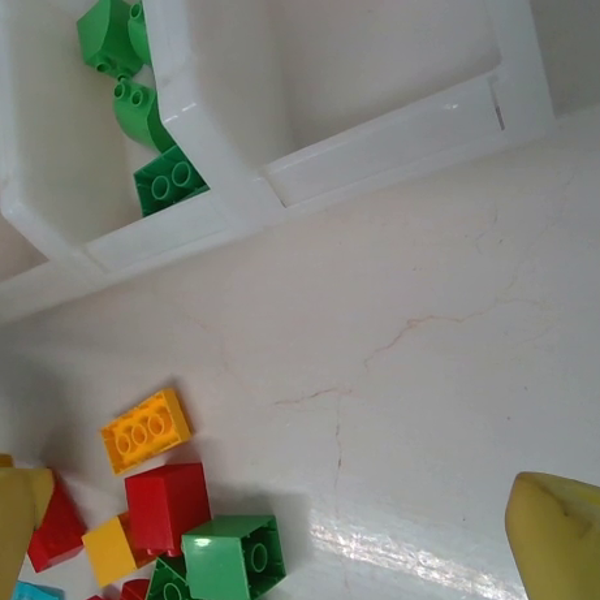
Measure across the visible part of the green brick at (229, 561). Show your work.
True size ≈ 4.9 cm
Opposite edges: (187, 568), (282, 553)
Size in pixels = sqrt((282 - 187)^2 + (568 - 553)^2) = 96 px
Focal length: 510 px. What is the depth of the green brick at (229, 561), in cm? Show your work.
Distance = focal length * true size / size in pixels = 510 * 4.9 / 96 = 26.0 cm
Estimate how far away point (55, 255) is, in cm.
28.6
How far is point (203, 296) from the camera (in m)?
0.294
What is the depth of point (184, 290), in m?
0.303
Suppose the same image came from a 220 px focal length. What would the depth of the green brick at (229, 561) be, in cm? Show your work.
Distance = focal length * true size / size in pixels = 220 * 4.9 / 96 = 11.2 cm
